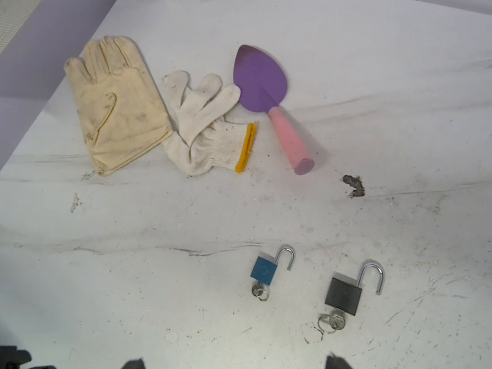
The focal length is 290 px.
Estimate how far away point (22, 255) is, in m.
0.429
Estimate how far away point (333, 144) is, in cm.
36.7
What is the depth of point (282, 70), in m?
0.417
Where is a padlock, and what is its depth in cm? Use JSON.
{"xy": [263, 272], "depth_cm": 33.3}
